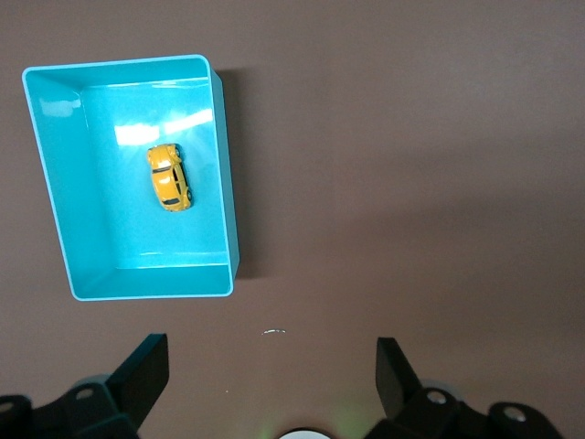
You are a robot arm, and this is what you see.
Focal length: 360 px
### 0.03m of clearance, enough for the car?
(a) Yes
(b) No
b

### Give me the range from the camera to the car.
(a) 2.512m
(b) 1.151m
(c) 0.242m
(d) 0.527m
d

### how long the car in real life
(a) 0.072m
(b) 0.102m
b

